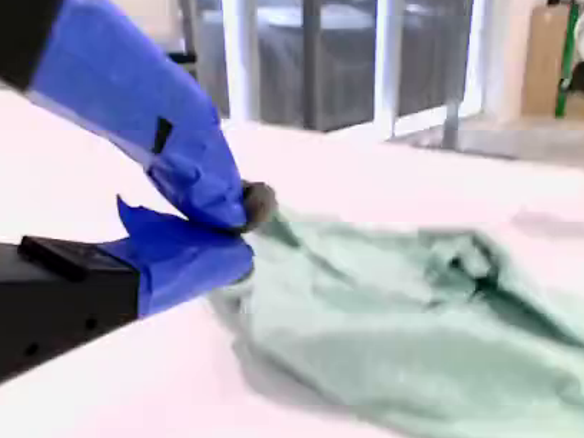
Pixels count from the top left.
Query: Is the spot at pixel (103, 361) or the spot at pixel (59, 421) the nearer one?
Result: spot at pixel (59, 421)
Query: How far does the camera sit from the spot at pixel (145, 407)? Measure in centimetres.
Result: 20.9
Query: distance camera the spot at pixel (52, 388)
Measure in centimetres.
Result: 22.3
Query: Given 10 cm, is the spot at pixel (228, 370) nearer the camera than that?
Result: no
